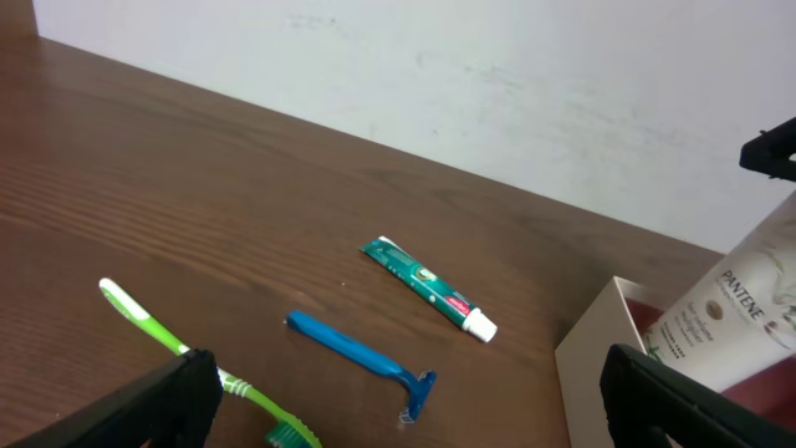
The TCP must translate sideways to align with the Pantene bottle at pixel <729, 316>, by one hundred ninety millimetres to the right.
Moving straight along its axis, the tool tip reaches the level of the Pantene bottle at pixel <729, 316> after one hundred fourteen millimetres.
